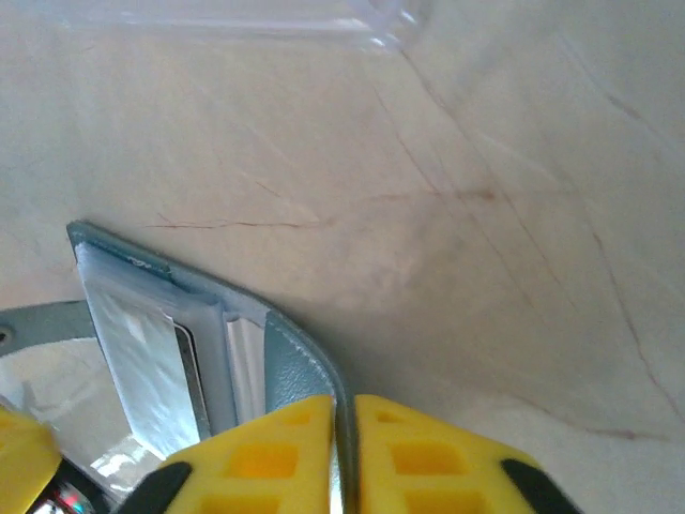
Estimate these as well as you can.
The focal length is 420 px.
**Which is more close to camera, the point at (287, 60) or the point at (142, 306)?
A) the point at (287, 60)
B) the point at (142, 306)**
A

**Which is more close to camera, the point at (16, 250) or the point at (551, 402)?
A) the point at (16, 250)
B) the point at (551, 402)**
B

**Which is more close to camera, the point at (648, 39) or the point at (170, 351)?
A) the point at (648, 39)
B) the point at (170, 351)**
A

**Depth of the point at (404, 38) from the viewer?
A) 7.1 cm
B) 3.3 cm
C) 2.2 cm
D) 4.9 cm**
A

